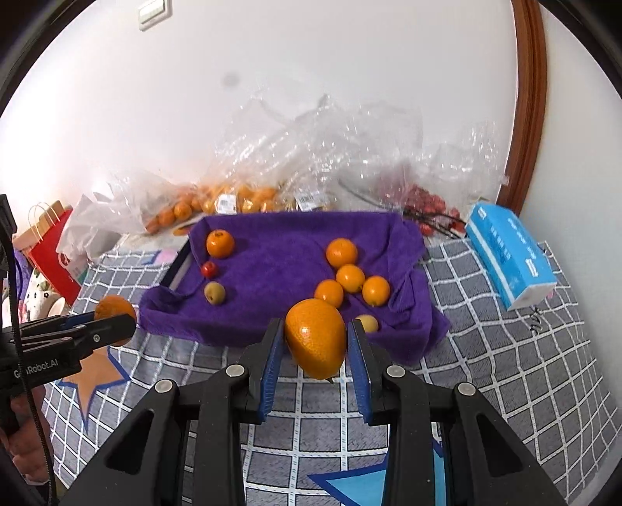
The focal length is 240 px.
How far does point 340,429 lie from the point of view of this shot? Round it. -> Around 18 cm
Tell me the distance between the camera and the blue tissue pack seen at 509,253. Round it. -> Around 23 cm
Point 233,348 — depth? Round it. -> Around 24 cm
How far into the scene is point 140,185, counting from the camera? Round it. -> Around 34 cm
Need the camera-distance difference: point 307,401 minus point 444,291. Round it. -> Around -7 cm
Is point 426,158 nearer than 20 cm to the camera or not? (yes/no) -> No
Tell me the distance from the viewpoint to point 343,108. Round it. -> Around 39 cm
